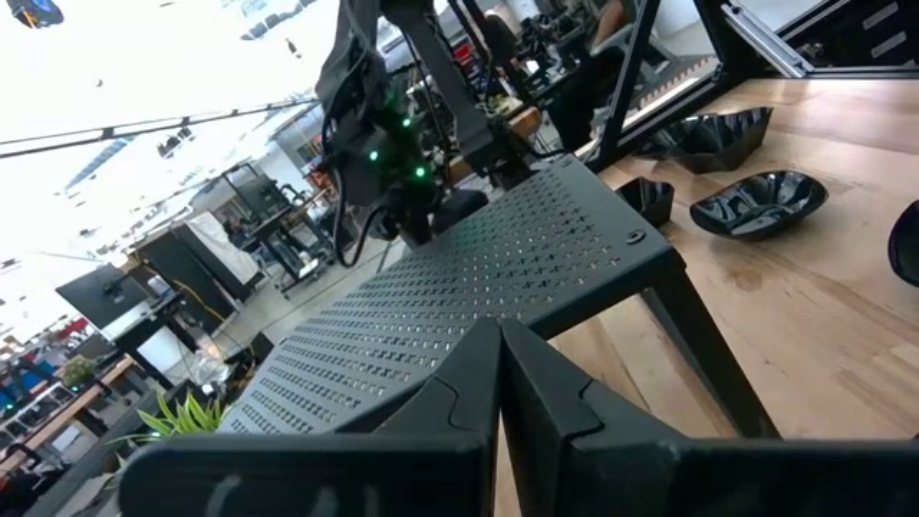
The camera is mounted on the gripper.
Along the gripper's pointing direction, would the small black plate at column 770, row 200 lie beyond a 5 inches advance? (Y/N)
Y.
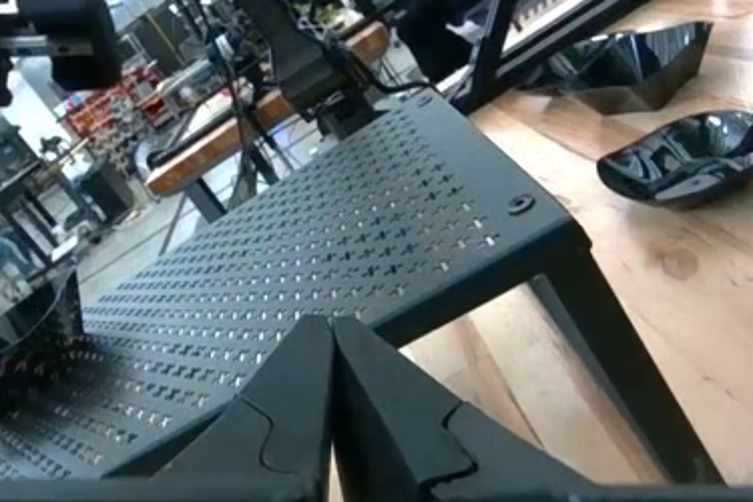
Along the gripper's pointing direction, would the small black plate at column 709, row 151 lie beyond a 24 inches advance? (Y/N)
N.
